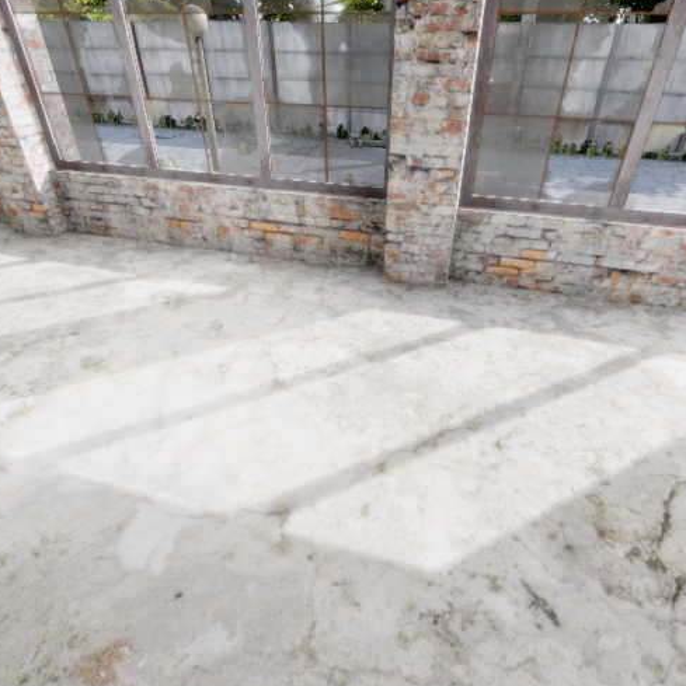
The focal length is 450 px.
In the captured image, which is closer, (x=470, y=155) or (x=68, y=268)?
(x=470, y=155)

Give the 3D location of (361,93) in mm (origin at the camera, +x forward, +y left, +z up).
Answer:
(17063, -717, 9550)

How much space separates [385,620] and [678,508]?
1590mm

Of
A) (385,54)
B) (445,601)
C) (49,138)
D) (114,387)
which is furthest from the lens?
(385,54)

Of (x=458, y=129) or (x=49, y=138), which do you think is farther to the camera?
(x=49, y=138)

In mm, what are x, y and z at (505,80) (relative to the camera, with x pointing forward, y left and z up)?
(15426, -5712, 9191)

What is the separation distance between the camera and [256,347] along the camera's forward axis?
11.3ft

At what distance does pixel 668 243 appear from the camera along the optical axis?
359 centimetres

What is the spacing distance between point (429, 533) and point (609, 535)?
0.85m

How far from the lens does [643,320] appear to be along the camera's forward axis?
3704 mm

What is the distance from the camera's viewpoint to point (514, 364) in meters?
3.22

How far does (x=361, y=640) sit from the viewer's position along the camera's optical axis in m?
1.75

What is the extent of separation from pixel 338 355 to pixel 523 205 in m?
2.16

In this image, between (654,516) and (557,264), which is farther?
(557,264)

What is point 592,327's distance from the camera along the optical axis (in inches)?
142

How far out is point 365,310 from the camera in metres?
3.88

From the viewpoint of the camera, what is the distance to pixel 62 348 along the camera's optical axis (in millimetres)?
3439

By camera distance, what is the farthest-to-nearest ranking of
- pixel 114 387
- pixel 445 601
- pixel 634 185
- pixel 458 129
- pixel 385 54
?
pixel 385 54, pixel 634 185, pixel 458 129, pixel 114 387, pixel 445 601

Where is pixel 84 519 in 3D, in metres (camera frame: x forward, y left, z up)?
(2.22, 1.24, -0.85)

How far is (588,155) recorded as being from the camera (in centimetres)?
1500

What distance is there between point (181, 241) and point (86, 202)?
1196 millimetres

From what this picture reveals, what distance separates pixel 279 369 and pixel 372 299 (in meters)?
1.25

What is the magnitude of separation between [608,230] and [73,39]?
23779 millimetres
